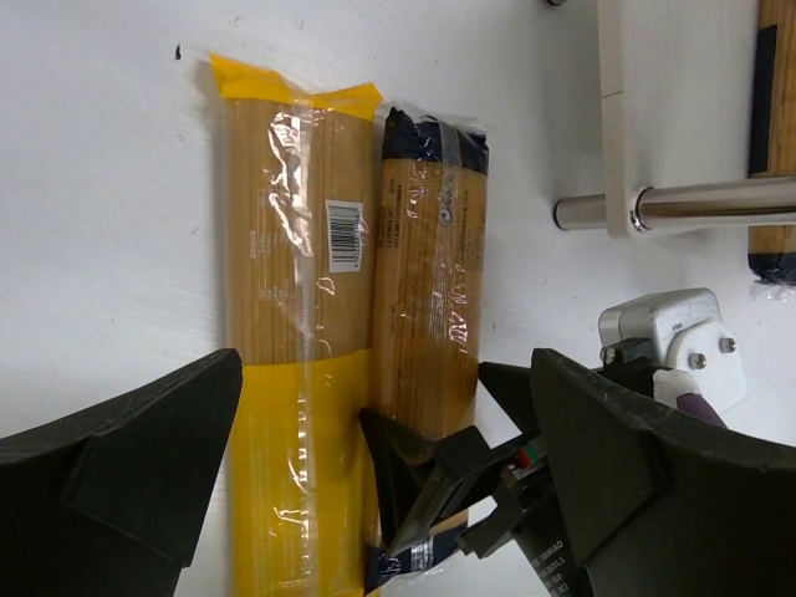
[request] Packing a shelf left to right in the order shown in the photo, does the orange-brown pack at <423, 274> go in after or before the shelf leg at <697, 205>?
(A) before
(B) after
[reply] A
[request] Which sideways nudge to the orange-brown pack at <423, 274> is the risky one with the shelf leg at <697, 205> nearby, left or right from the camera's view?
(A) left
(B) right
[reply] B
